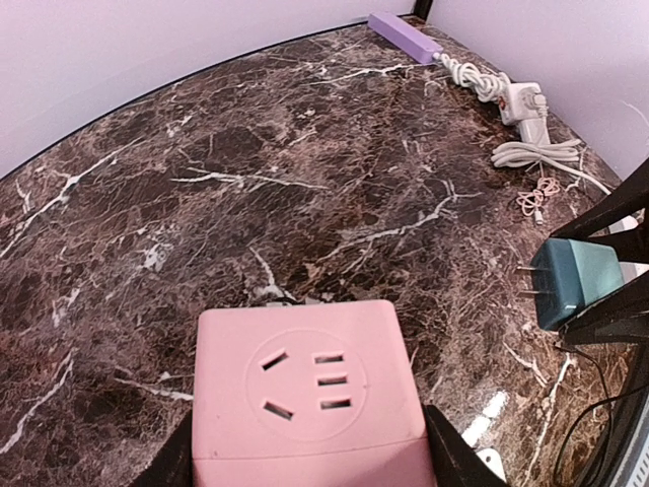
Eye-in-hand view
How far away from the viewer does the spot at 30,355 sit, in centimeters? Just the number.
24.0

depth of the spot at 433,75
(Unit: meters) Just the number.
0.518

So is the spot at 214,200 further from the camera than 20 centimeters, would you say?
Yes.

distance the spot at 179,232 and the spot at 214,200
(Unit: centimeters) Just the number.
5.0

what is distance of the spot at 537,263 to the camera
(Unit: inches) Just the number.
5.7

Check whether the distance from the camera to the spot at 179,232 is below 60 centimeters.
Yes.

